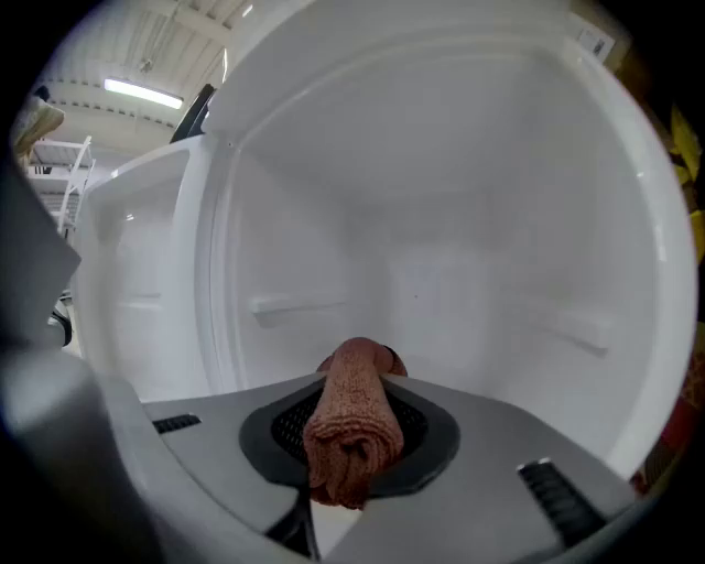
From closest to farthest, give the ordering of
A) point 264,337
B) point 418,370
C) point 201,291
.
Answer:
point 201,291 → point 264,337 → point 418,370

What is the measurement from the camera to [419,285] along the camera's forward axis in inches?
7.79

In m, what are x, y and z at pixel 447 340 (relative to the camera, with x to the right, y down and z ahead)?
(0.113, 0.071, 0.180)

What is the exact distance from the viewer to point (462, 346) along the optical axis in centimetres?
17.1

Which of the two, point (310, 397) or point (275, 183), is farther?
point (275, 183)

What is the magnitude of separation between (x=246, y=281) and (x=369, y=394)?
0.409 ft

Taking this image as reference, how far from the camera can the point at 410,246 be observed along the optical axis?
7.94 inches

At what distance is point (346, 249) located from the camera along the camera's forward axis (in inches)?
9.25

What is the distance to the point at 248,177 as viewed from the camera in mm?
117

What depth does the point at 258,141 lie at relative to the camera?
0.358ft

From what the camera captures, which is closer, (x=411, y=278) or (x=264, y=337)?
(x=264, y=337)

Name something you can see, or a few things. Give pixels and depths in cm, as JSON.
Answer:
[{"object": "cloth", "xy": [354, 424], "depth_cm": 4.9}, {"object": "cabinet", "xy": [474, 221], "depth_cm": 16.3}]

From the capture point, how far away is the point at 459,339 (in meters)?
0.173

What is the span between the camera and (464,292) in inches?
6.76

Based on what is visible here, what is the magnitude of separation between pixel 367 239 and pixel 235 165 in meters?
0.174

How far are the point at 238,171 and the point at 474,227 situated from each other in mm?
246

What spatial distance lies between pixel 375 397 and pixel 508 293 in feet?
0.606

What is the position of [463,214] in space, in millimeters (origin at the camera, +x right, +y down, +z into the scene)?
(130, -81, 169)
